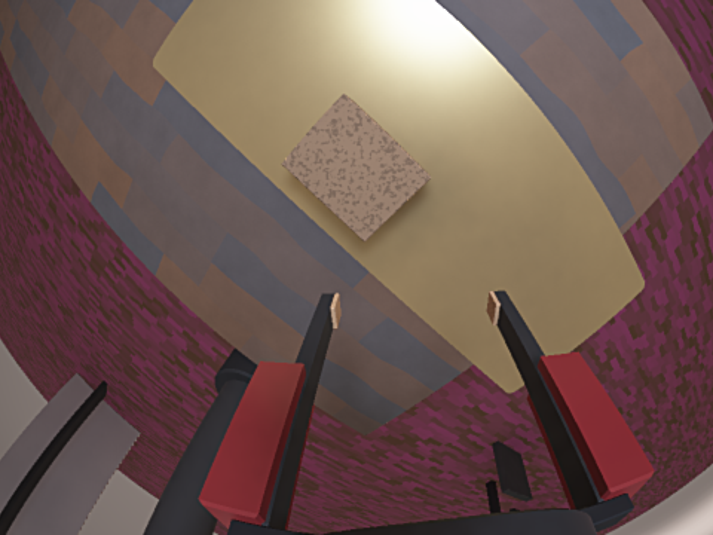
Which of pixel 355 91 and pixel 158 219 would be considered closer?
pixel 355 91

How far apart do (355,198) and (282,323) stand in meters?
0.168

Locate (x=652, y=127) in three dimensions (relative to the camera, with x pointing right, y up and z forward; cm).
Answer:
(28.0, 14.0, 18.8)

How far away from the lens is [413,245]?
278 mm

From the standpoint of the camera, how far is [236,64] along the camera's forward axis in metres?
0.236

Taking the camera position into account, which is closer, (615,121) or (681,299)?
(615,121)

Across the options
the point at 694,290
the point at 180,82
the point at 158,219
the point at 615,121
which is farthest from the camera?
the point at 694,290

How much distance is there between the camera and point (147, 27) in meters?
0.226

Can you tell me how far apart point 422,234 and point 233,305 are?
0.219 m

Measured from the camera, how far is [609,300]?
26.5 centimetres

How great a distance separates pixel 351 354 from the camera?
0.340m

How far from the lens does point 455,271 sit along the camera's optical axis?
11.08 inches

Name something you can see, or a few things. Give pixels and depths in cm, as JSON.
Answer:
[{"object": "box", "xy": [355, 168], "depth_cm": 23.4}]

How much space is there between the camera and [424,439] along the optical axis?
1299 mm

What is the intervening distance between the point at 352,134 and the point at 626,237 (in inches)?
42.41

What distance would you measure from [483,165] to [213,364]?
1410 mm

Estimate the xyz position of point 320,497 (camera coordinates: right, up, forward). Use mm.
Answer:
(-288, -1495, 1705)

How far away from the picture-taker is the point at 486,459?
132.8cm
